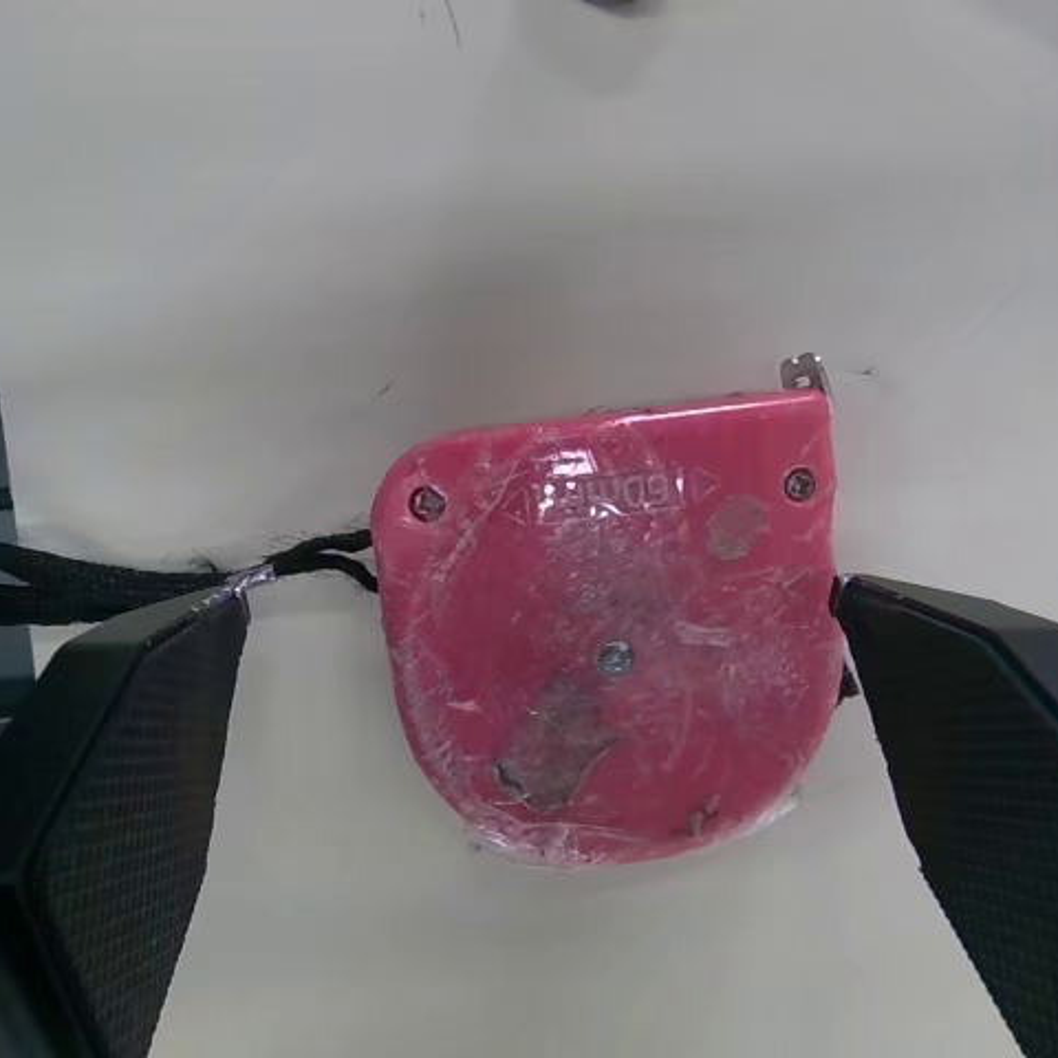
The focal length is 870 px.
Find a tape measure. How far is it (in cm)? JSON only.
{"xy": [609, 627], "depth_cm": 9.7}
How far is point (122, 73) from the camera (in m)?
0.116
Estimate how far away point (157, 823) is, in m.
0.072
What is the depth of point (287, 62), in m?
0.117
